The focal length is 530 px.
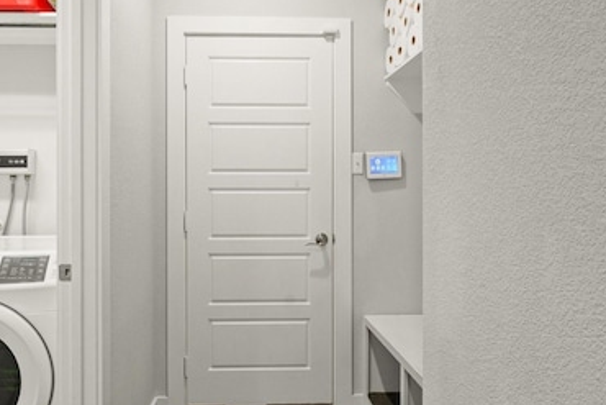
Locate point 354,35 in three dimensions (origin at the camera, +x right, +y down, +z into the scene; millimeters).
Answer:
(271, -899, 2865)

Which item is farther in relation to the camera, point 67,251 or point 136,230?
point 136,230

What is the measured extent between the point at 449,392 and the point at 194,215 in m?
1.87

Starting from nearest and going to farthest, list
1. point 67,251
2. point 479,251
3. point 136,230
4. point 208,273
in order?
1. point 479,251
2. point 67,251
3. point 136,230
4. point 208,273

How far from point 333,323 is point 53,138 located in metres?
1.71

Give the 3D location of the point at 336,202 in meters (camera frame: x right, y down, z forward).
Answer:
(0.17, 0.00, 2.84)

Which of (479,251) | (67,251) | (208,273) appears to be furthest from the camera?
(208,273)

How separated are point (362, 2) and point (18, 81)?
5.90 ft

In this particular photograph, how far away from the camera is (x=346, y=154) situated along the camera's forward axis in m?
2.84

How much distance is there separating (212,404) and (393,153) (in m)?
1.65

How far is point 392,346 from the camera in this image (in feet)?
7.46

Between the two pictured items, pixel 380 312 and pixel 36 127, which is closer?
pixel 36 127

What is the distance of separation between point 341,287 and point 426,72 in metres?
1.73

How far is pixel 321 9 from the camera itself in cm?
285

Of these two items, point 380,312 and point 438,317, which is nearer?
point 438,317

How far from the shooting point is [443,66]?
1.19m

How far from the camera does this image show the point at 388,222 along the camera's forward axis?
2.89 metres

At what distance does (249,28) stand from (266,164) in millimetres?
727

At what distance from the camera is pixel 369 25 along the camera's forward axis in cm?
287

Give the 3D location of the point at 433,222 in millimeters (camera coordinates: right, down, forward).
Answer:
(299, 45, 1258)

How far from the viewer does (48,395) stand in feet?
5.50

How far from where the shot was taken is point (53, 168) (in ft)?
8.12

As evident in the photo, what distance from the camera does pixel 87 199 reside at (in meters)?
1.58
